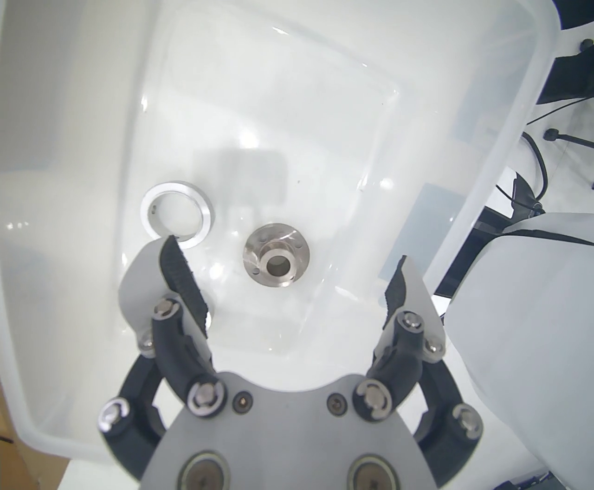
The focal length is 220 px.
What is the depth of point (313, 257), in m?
0.200
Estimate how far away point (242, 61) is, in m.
0.142
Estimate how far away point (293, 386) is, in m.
0.255
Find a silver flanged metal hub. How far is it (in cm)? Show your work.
Position in the image: (299, 252)
Edge pixels: (242, 255), (309, 255)
Apparent size = 309 - 242 = 67 px
Real size ~ 5.7 cm
Distance = focal length * real size / apparent size = 220 * 5.7 / 67 = 18.7 cm
